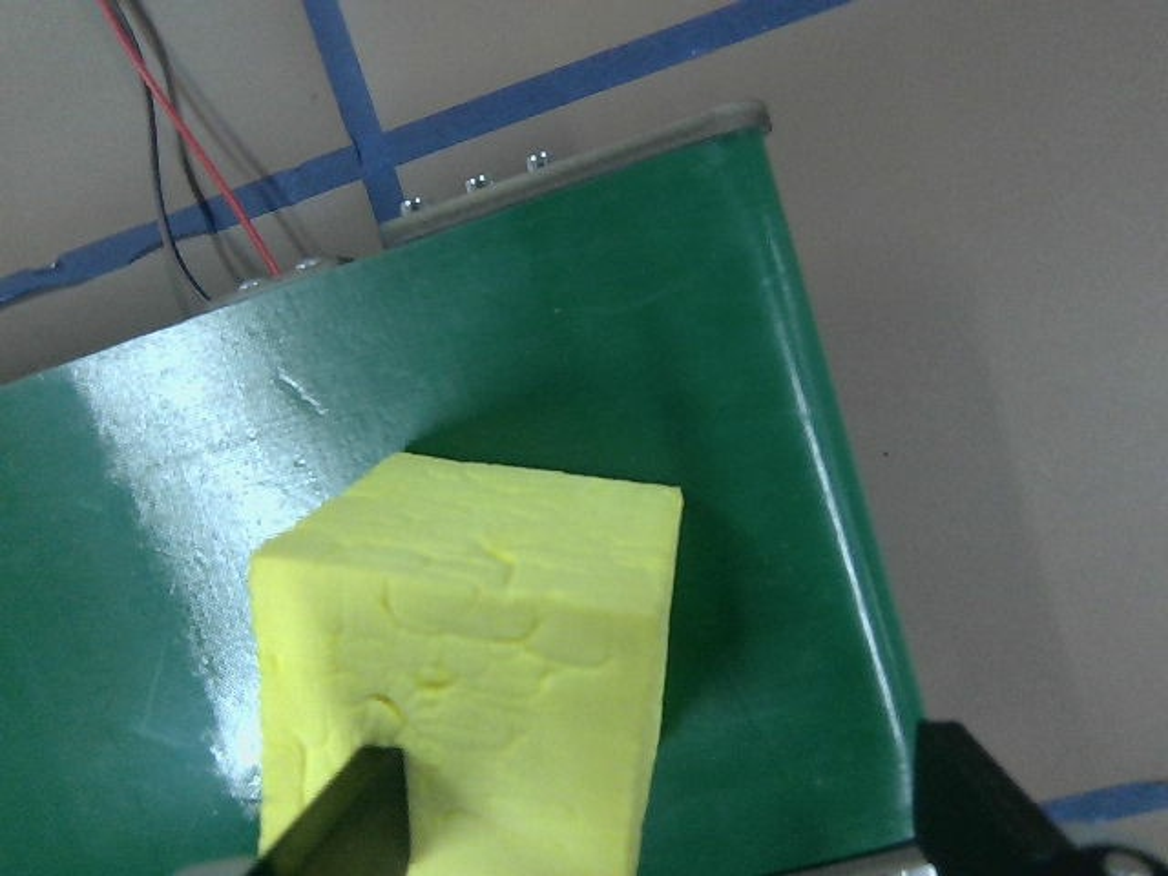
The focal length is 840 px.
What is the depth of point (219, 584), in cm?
18.3
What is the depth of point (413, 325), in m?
0.17
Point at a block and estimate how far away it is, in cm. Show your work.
Pixel: (466, 667)
Edge pixels: (258, 664), (665, 664)
Size in pixels = 665 - 258 = 407 px
True size ≈ 6.4 cm
Distance from the camera = focal length * true size / size in pixels = 840 * 6.4 / 407 = 13.2 cm
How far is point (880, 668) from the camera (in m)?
0.17
